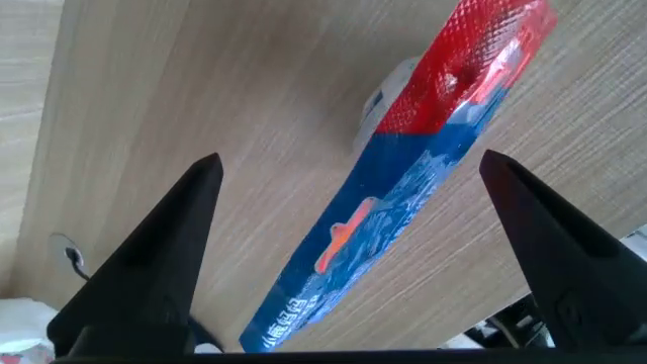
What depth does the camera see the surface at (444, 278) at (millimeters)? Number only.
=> 270
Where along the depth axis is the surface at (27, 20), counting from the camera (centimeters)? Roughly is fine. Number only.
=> 29
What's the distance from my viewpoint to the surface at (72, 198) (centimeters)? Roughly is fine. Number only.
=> 40
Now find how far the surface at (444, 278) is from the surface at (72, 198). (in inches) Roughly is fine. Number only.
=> 17
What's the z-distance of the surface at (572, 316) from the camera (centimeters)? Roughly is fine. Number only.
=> 8
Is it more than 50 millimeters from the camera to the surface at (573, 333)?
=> Yes.
